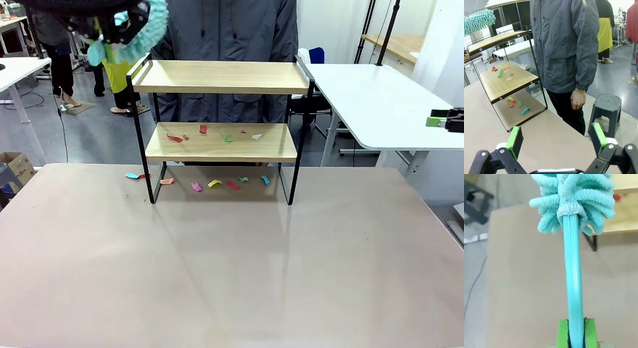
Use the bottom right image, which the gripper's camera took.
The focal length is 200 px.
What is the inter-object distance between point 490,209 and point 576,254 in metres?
2.012

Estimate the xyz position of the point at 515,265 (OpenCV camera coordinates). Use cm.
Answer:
(-12.1, 1.5, 69.2)

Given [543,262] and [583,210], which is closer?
[583,210]

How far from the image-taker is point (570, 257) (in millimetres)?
122

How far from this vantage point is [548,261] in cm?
65.3

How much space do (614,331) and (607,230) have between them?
0.296m

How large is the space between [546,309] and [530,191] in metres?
1.474

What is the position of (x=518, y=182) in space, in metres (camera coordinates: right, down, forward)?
(-0.337, -0.791, 1.923)

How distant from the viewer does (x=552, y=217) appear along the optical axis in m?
0.134

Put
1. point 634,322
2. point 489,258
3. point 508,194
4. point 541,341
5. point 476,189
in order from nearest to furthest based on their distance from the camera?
point 634,322 < point 541,341 < point 489,258 < point 476,189 < point 508,194

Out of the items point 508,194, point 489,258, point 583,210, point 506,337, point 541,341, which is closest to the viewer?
point 583,210

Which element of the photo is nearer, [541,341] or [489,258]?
[541,341]

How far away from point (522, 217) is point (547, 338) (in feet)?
1.396

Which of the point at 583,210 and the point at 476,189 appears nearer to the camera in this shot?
the point at 583,210

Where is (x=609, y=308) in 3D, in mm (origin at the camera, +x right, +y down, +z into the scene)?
(168, 137, 562)

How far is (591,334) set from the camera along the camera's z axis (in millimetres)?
120

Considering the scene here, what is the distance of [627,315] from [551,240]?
33.4cm

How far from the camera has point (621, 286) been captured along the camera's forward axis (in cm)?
56.2

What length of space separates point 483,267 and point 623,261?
1.483 metres

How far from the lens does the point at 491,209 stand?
195.5cm

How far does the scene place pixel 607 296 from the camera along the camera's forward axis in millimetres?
570

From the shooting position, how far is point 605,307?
0.566 m

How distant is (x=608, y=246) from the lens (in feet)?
1.958
